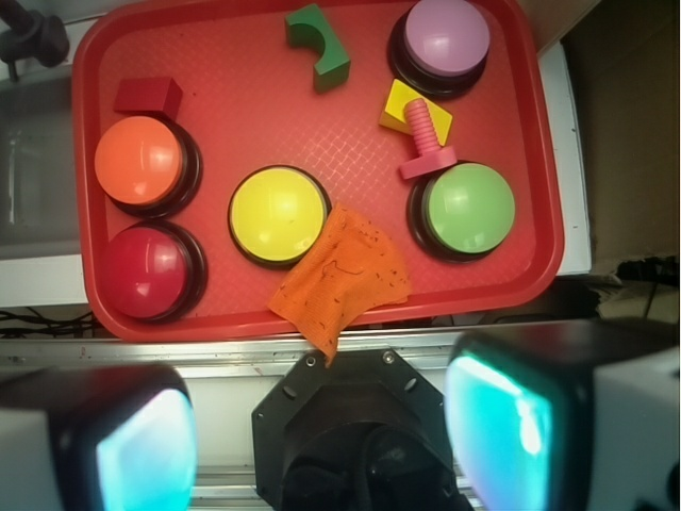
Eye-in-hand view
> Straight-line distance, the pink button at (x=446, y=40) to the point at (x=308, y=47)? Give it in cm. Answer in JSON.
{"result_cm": 11.8}
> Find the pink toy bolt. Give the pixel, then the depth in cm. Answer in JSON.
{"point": [426, 139], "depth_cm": 27.6}
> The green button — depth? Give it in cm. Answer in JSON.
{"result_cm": 27.1}
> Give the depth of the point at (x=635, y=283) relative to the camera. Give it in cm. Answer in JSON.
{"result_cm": 29.6}
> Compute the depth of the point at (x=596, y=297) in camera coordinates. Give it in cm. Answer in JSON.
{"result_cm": 30.9}
